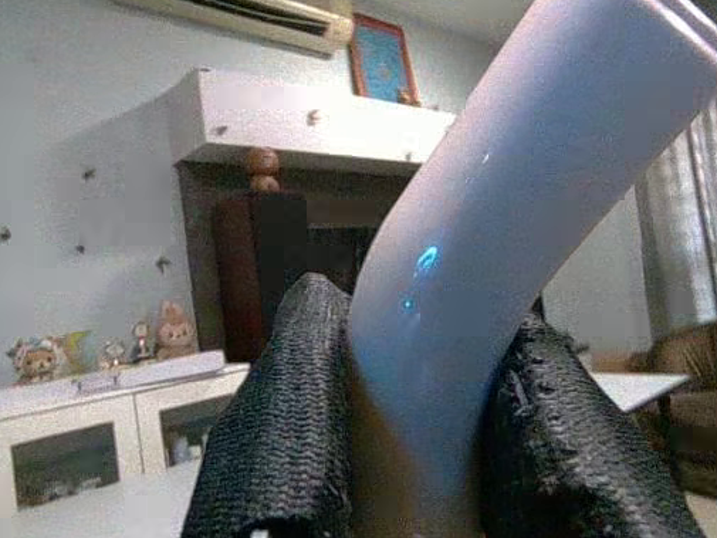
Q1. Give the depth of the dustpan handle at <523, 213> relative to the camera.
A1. 7.0 cm

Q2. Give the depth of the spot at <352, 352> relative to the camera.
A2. 7.7 cm

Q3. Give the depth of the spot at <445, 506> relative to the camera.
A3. 7.5 cm

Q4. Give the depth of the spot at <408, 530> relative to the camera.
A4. 7.7 cm

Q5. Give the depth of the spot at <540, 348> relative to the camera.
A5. 7.4 cm

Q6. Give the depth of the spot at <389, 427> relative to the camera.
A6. 7.4 cm

